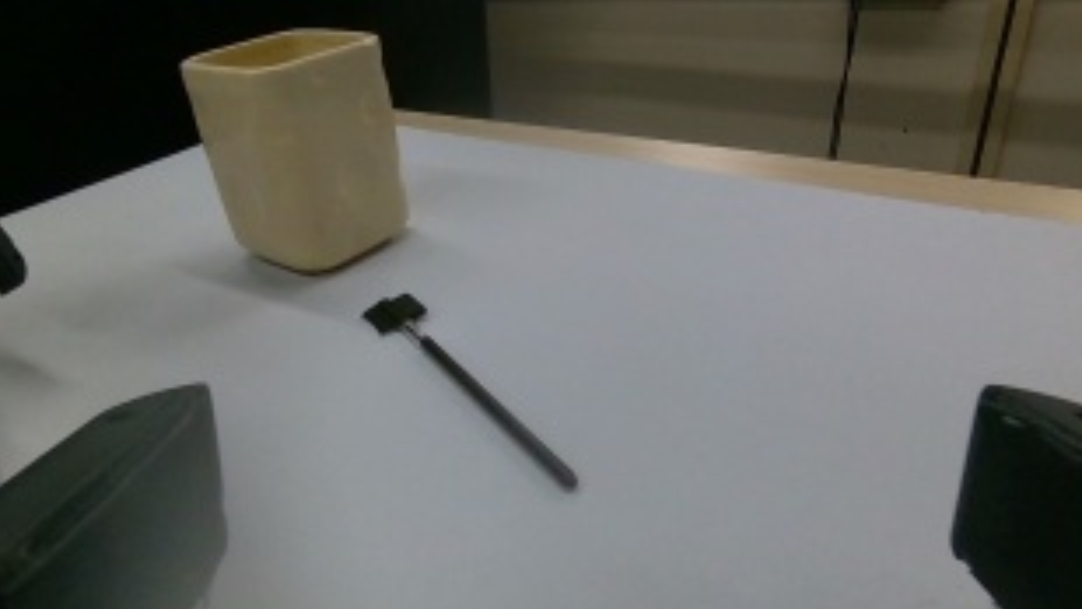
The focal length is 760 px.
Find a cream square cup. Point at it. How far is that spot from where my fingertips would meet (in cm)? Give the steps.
Where the fingertips would meet: pixel (577, 403), depth ≈ 11.2 cm
Cream square cup: pixel (288, 89), depth ≈ 35.7 cm
Forward = object depth − fingertip depth = 35.7 − 11.2 = 24.5 cm
Right of the fingertips ≈ -11.6 cm
Down from the fingertips ≈ -13.3 cm
Straight-line distance = √(forward² + right² + down²) = √(24.5² + (-11.6)² + (-13.3)²) = 30.2 cm
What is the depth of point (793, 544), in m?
0.223
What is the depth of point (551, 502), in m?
0.250
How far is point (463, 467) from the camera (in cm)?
26.9
